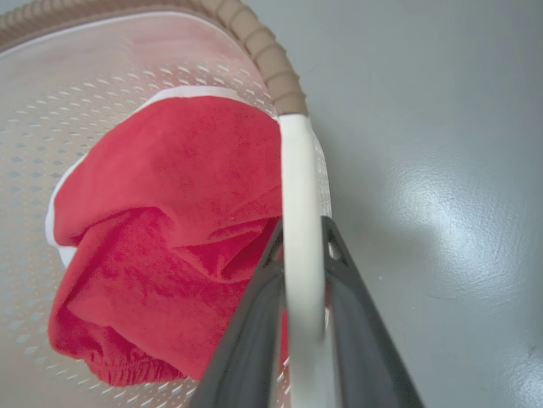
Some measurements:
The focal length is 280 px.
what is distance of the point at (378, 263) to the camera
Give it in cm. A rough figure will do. 22
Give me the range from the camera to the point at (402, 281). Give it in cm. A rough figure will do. 21
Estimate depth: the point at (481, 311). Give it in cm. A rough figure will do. 19
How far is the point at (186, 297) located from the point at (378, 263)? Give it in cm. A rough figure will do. 15
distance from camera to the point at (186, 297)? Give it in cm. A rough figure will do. 15
